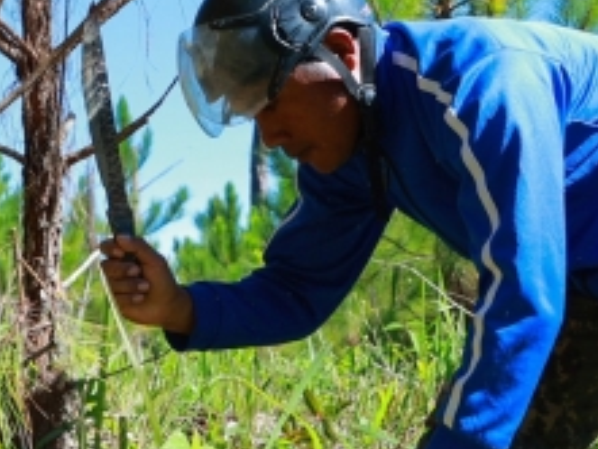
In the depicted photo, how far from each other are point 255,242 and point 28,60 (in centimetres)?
475

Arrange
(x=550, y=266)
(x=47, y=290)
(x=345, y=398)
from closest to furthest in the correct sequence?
1. (x=550, y=266)
2. (x=47, y=290)
3. (x=345, y=398)

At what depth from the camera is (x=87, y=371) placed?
3.19 metres

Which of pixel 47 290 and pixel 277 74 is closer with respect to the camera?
pixel 277 74

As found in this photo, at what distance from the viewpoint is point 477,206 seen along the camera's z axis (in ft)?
7.53

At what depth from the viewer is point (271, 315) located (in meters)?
2.80

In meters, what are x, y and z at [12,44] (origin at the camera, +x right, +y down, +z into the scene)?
(-0.58, -0.37, 3.08)

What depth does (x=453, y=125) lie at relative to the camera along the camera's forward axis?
7.62ft

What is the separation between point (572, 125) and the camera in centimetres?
261

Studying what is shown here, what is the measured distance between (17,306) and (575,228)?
1.04m

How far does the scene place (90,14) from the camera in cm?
279

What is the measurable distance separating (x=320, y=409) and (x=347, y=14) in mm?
1321

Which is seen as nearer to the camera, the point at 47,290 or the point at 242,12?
the point at 242,12

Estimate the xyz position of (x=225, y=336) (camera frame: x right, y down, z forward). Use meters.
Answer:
(-0.13, 0.20, 2.72)

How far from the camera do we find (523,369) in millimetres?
2209

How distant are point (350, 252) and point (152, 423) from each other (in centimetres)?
56

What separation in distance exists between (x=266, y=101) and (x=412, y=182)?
285mm

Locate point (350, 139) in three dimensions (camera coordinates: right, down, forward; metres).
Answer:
(0.08, -0.14, 2.58)

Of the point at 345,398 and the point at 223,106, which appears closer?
the point at 223,106

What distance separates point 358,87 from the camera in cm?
249

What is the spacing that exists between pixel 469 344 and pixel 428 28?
23.0 inches

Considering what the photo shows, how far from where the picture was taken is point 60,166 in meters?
3.00

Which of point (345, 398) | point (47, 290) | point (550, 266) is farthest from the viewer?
point (345, 398)
